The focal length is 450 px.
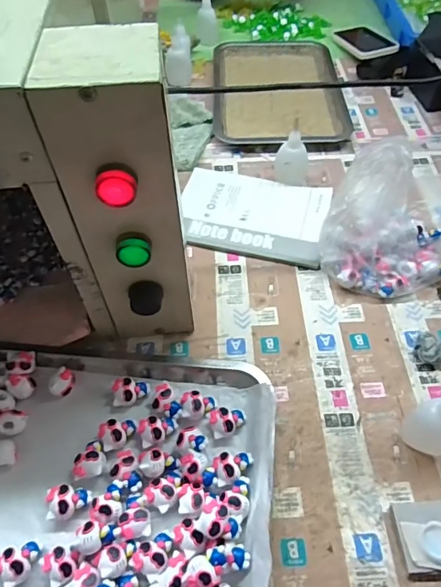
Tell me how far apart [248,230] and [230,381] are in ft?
0.66

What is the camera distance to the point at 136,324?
479mm

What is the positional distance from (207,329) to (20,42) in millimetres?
306

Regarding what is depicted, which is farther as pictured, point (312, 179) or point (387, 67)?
point (387, 67)

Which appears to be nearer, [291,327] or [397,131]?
[291,327]

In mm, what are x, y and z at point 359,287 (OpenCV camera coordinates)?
(158, -6, 508)

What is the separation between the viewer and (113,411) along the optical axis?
0.43 m

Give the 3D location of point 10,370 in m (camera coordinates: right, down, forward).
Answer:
(-0.198, 0.073, 0.433)

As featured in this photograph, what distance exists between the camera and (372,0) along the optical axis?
917 mm

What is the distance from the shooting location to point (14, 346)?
45.7 cm

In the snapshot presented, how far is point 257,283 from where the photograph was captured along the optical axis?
0.53 metres

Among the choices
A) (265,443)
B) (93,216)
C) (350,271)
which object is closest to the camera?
(93,216)

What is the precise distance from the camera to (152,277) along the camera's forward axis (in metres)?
0.41

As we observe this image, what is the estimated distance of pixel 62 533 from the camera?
375 millimetres

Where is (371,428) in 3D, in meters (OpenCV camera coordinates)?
(0.141, 0.126, 0.424)

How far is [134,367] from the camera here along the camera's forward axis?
1.516 ft

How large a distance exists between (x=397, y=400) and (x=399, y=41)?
667 millimetres

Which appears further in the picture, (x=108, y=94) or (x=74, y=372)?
(x=74, y=372)

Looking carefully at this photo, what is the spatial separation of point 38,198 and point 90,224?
42 millimetres

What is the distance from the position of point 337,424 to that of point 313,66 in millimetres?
642

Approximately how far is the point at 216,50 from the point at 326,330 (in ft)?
1.95

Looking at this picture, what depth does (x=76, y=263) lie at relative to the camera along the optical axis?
38.5 cm

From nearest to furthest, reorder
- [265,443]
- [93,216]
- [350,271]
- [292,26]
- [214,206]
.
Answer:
1. [93,216]
2. [265,443]
3. [350,271]
4. [214,206]
5. [292,26]
